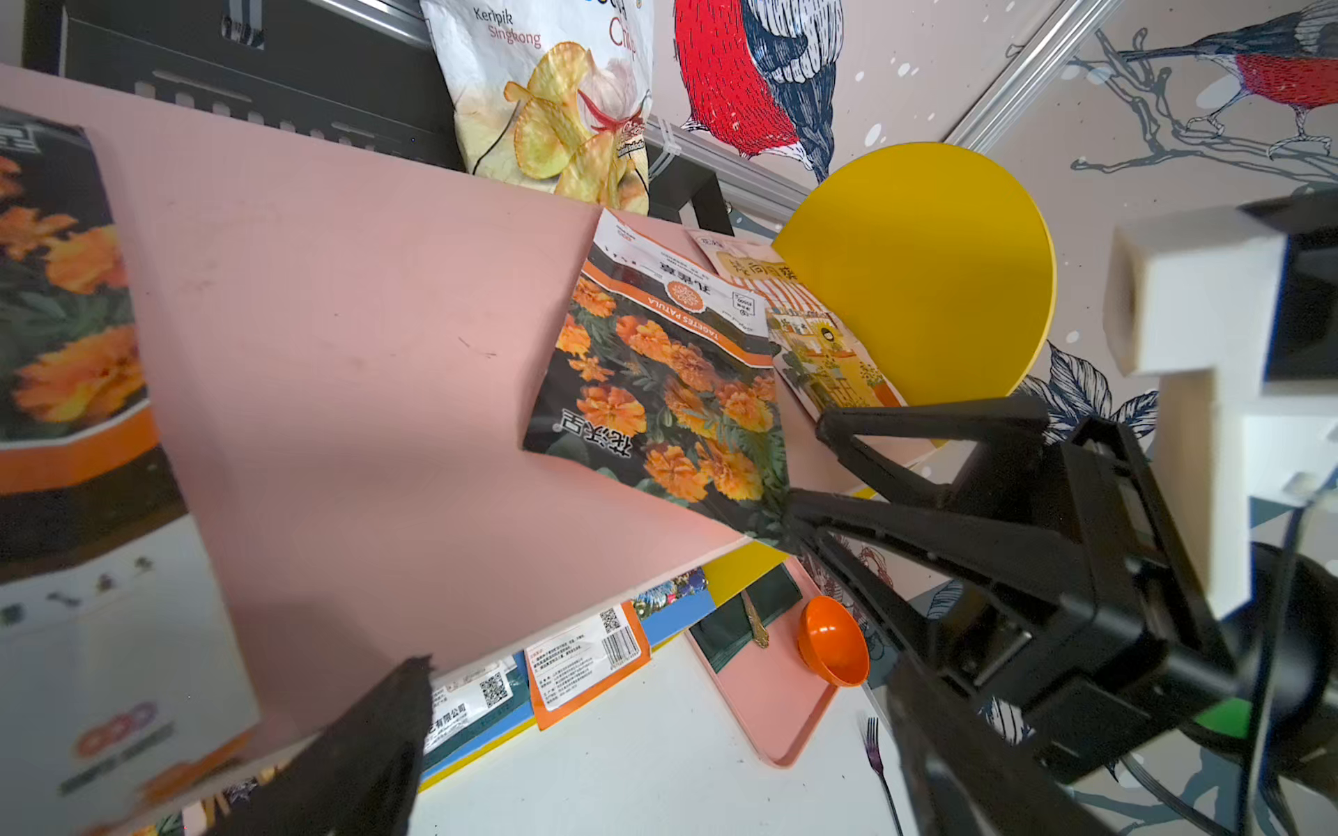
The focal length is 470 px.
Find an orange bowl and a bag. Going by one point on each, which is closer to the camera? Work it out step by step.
Orange bowl: at (833, 648), depth: about 67.5 cm
Bag: at (546, 65), depth: about 25.5 cm
Compare the depths: 25.5 < 67.5
Answer: bag
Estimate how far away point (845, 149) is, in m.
0.591
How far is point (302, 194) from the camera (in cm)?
16.5
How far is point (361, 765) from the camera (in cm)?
7.3
